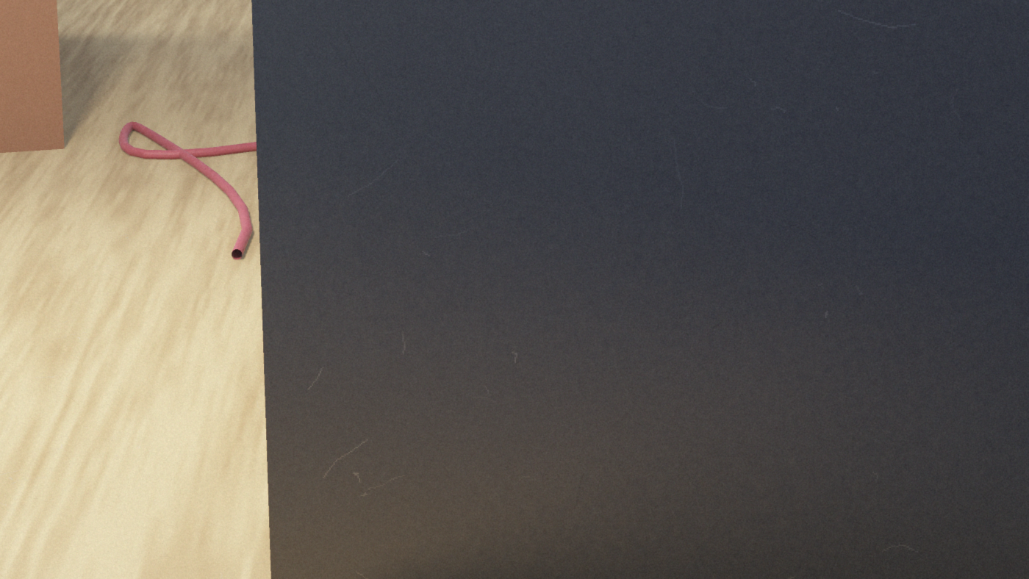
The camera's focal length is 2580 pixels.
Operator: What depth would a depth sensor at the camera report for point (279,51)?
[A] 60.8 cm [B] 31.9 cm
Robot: [A]
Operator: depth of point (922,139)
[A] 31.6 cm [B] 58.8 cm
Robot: [B]
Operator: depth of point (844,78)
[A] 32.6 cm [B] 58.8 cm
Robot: [B]
